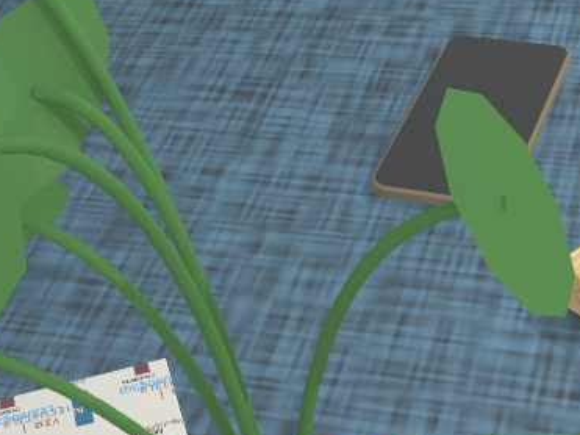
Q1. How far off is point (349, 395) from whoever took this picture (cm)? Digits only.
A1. 68.4

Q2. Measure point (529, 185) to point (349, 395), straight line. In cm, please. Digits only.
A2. 34.0

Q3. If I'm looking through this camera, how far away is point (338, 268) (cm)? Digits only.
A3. 75.6

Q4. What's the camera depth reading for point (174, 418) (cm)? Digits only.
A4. 57.4

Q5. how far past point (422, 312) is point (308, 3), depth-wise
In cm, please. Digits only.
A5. 24.5

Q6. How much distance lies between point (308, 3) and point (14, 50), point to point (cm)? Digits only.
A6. 63.4

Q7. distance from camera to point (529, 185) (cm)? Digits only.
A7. 35.7

